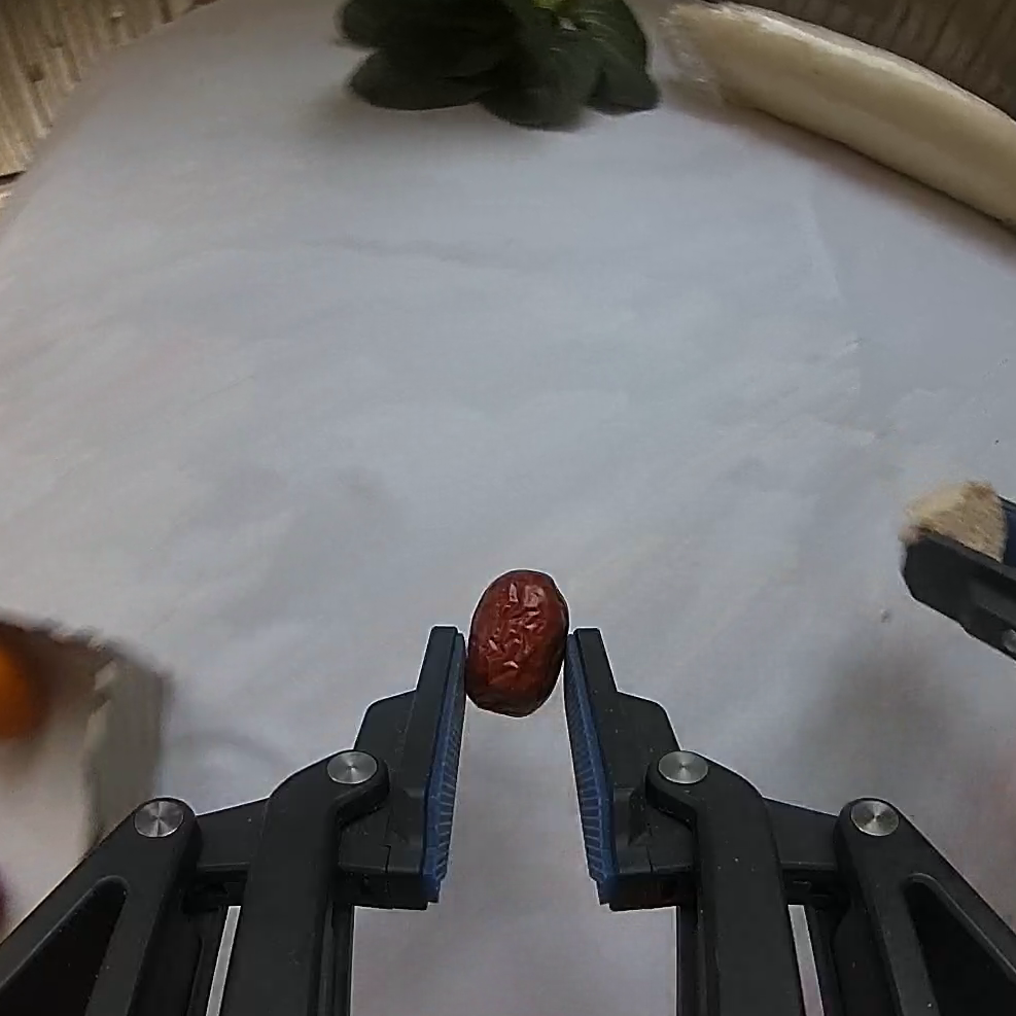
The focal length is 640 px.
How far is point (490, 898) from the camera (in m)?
0.14
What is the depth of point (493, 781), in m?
0.15
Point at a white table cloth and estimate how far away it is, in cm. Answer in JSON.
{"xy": [281, 363], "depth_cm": 19.8}
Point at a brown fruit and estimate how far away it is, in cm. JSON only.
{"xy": [521, 619], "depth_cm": 11.9}
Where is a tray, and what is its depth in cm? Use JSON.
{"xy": [30, 805], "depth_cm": 12.9}
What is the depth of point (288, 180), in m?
0.24
